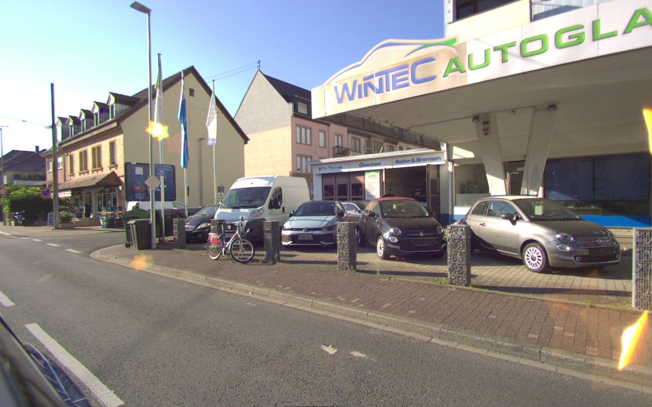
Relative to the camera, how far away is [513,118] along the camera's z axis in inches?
442

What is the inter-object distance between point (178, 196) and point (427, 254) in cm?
2494

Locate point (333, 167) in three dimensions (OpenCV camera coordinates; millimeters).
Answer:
(834, -2207, 21933)

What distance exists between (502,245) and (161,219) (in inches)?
515

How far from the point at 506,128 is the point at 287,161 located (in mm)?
28873

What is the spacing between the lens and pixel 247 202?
42.6ft

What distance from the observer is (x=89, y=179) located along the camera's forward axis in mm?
28215

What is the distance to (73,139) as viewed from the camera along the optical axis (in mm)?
30415

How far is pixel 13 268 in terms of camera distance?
9.09m

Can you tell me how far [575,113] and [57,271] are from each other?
15461mm

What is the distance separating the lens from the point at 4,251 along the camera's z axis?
12848mm

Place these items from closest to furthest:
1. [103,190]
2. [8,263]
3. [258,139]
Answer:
[8,263], [103,190], [258,139]

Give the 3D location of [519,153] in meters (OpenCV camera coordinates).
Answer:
(8.55, -2.05, 14.61)

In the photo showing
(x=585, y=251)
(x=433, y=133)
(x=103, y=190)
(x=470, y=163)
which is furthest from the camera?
(x=103, y=190)

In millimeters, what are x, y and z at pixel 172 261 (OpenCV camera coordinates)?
(-4055, 1565, 9240)

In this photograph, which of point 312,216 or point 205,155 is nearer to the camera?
point 312,216

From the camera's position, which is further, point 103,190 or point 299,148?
point 299,148

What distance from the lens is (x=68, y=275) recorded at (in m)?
8.06

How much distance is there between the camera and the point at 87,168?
29921mm

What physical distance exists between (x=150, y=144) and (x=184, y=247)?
59.7 feet

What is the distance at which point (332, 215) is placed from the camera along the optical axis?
1069 cm

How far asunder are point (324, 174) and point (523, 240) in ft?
54.4

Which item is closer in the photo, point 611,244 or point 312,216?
point 611,244
